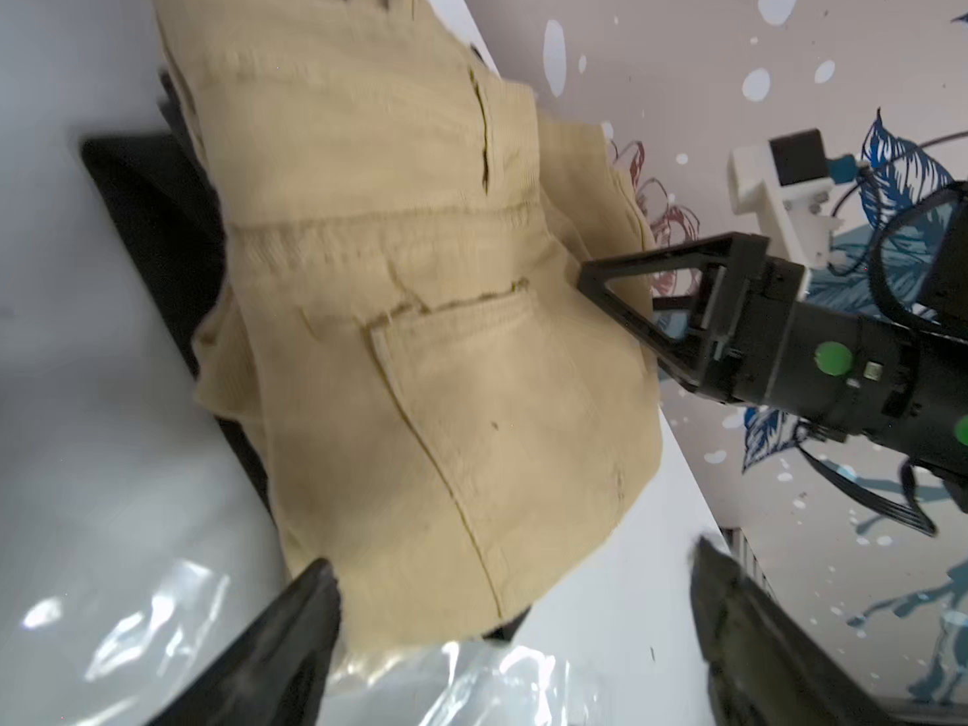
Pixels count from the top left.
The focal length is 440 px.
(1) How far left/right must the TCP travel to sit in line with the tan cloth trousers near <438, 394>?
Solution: left by 25 mm
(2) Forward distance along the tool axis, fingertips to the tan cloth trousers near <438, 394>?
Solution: around 55 mm
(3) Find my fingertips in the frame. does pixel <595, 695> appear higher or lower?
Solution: lower
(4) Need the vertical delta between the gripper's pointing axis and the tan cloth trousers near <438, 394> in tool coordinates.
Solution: up by 4 mm
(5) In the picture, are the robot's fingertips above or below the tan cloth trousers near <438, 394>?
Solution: below
